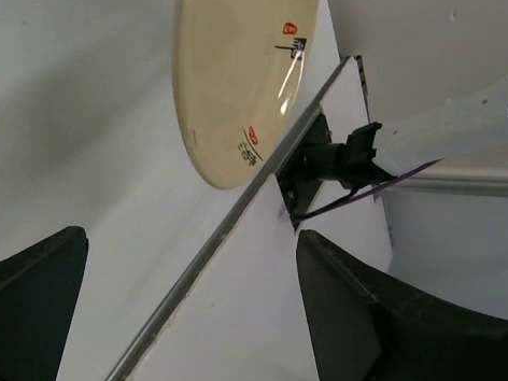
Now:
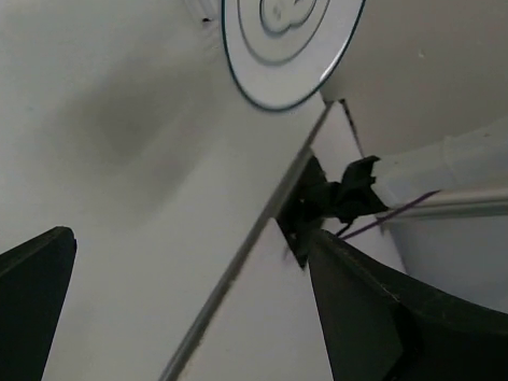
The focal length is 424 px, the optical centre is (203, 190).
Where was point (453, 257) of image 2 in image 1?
[441, 231]
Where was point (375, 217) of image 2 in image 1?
[371, 186]
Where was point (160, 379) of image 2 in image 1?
[142, 329]
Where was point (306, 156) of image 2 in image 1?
[314, 112]
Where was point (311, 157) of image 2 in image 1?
[319, 114]
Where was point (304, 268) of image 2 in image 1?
[296, 229]
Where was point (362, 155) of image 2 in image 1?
[368, 119]
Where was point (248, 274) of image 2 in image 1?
[241, 230]
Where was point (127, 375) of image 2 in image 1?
[109, 322]
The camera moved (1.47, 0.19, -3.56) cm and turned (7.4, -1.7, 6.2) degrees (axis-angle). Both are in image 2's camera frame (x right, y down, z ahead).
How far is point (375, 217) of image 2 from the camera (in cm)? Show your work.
Match in image 1: (371, 186)
Lens distortion: small
Corrected for the turn = (371, 186) rotated by (-7.4, 1.7, -6.2) degrees = (388, 222)
Disparity in x = 388 − 375 = 13 px
Pixels from centre = 388 − 203 = 185 px
Depth = (focal length × move right − pixels from centre × move ahead) ÷ disparity = (424 × 1.47 − 185 × (-3.56)) ÷ 13 = (623.28 − (-658.6)) ÷ 13 = 1281.88 ÷ 13 = 98.6 cm
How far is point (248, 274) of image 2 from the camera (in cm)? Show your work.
Match in image 1: (241, 230)
Lens distortion: small
Corrected for the turn = (241, 230) rotated by (-7.4, 1.7, -6.2) degrees = (262, 281)
Disparity in x = 262 − 248 = 14 px
Pixels from centre = 262 − 203 = 59 px
Depth = (focal length × move right − pixels from centre × move ahead) ÷ disparity = (424 × 1.47 − 59 × (-3.56)) ÷ 14 = (623.28 − (-210.04)) ÷ 14 = 833.32 ÷ 14 = 59.5 cm
